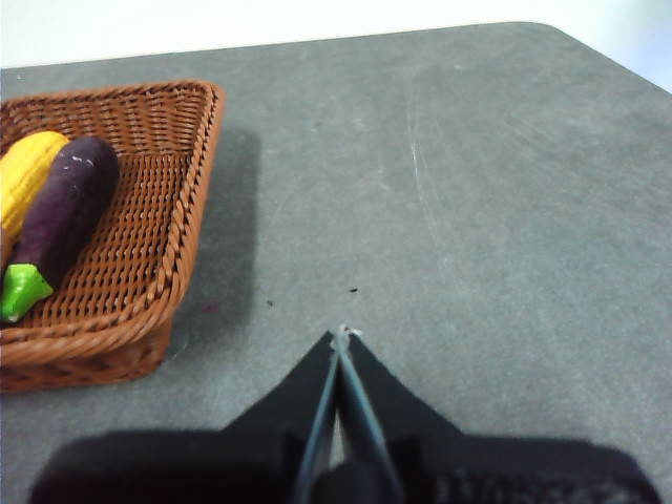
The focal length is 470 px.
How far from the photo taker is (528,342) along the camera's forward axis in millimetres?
259

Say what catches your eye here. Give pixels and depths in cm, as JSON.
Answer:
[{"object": "corn cob", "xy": [26, 179], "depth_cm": 32.1}, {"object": "eggplant", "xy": [62, 219], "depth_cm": 29.6}]

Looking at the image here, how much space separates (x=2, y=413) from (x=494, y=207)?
0.328 metres

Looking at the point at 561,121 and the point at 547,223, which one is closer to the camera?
the point at 547,223

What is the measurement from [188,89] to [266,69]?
22.7 centimetres

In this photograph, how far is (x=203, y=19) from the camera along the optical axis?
0.653 metres

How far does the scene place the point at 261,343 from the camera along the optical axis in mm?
265

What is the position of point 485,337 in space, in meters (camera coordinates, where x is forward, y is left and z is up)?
(0.263, -0.078, -0.048)

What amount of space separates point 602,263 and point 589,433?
0.125m

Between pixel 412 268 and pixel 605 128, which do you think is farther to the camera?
pixel 605 128

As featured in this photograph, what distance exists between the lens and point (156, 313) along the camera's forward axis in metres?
0.202

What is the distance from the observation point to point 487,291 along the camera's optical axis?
289 mm

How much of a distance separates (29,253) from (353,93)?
0.364 meters

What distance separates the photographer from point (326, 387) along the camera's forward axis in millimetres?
97

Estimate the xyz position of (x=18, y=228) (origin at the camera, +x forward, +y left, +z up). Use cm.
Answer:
(29.7, 20.4, 1.4)

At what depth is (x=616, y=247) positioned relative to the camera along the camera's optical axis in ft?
1.036

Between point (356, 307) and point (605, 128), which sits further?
point (605, 128)

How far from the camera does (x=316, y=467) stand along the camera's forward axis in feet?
0.288
